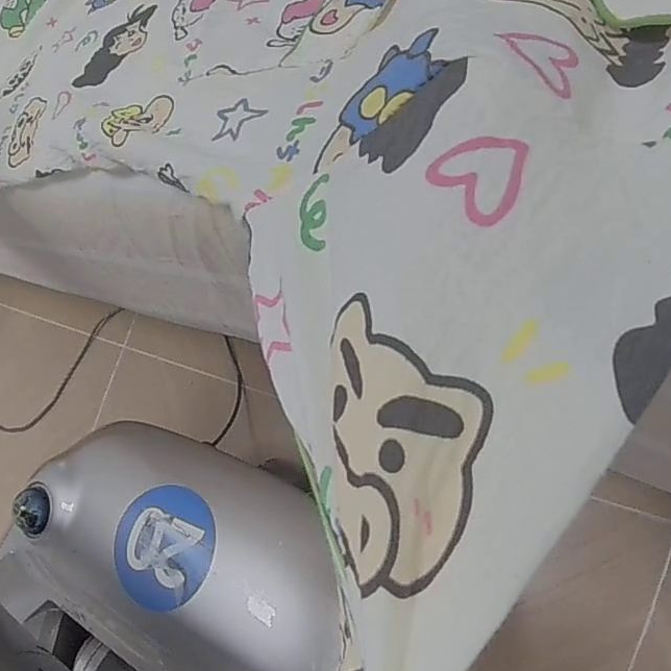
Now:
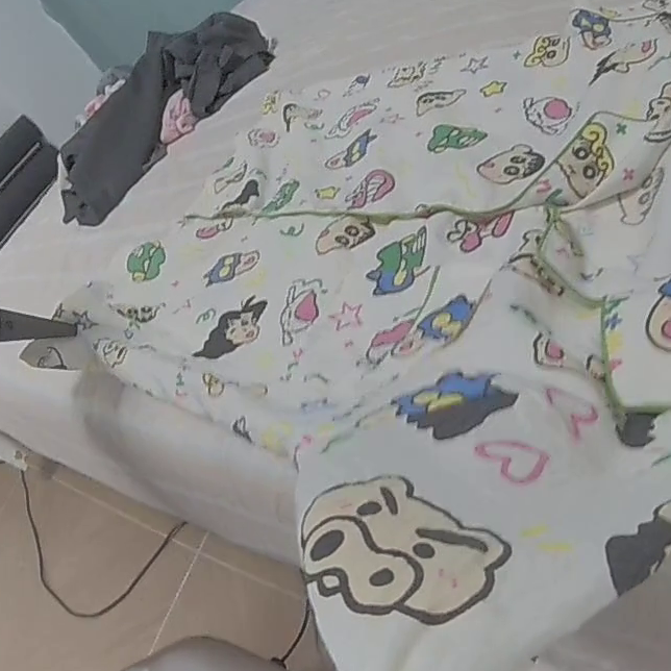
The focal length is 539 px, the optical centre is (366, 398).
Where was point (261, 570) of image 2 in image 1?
[192, 354]
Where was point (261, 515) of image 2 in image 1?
[158, 258]
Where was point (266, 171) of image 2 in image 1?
out of view
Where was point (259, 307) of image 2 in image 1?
[148, 13]
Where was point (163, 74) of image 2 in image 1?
out of view
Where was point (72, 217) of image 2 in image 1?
out of view
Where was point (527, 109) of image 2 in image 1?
out of view
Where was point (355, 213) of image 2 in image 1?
out of view
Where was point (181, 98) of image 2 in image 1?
out of view
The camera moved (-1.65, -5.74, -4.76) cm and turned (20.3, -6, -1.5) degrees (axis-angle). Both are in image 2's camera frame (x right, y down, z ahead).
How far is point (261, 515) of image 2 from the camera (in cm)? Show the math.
Match in image 1: (158, 258)
Lens distortion: too large to triangulate
Depth by eye: about 38.7 cm
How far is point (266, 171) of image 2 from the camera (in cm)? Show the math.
Match in image 1: out of view, so can't triangulate
Depth by eye: about 51.9 cm
